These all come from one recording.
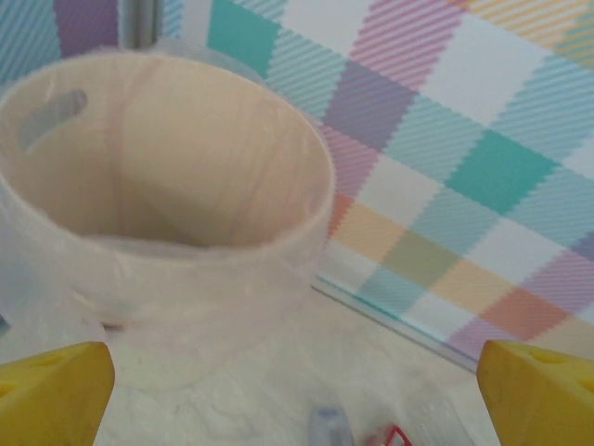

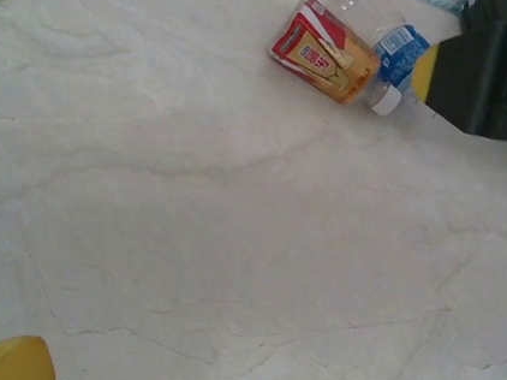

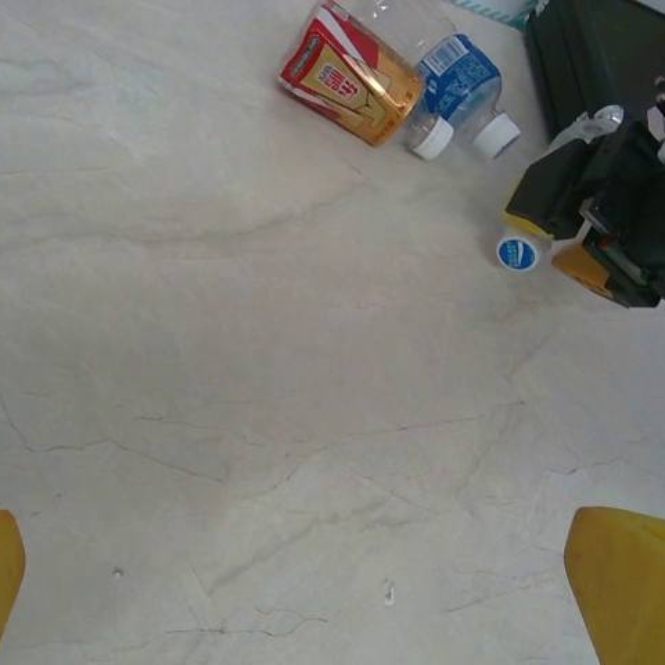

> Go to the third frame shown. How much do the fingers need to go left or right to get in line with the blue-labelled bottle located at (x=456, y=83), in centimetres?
right by 12.4 centimetres
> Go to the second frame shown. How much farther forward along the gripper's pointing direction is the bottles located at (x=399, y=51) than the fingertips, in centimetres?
40.3 centimetres
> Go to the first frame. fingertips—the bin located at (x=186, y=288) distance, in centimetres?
15.9 centimetres
